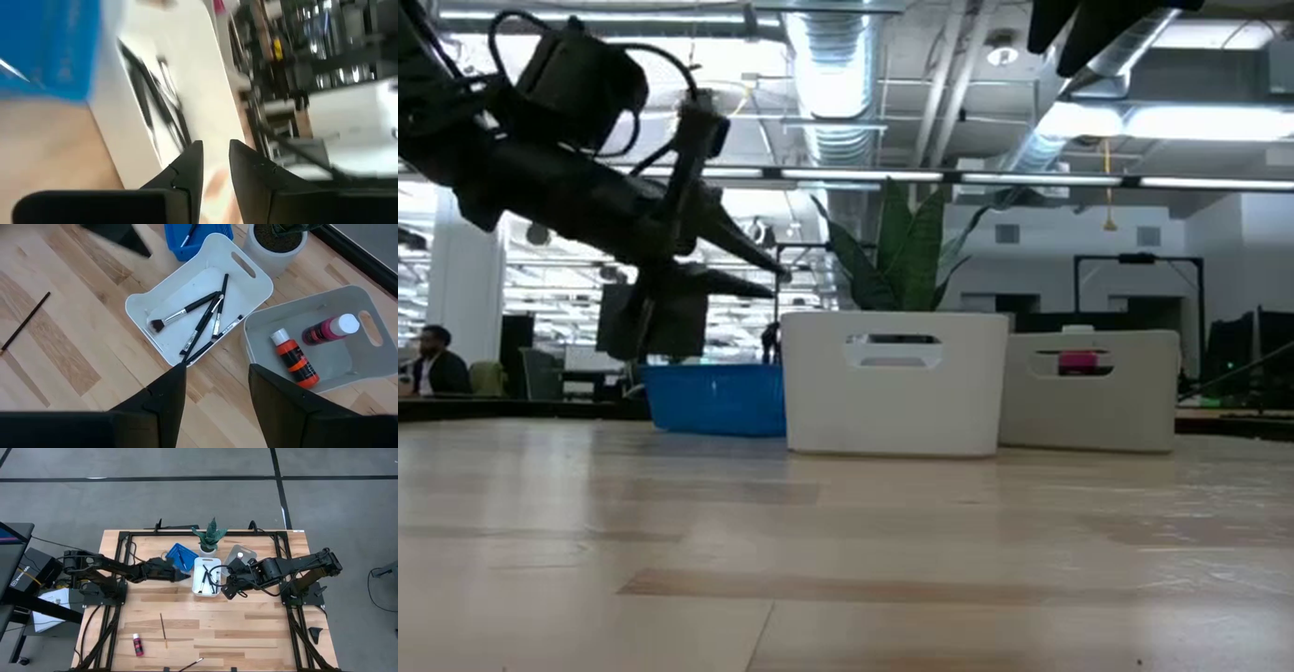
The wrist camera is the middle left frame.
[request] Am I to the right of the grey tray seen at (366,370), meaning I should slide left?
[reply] No
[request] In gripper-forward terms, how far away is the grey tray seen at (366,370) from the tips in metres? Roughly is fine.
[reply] Approximately 0.18 m
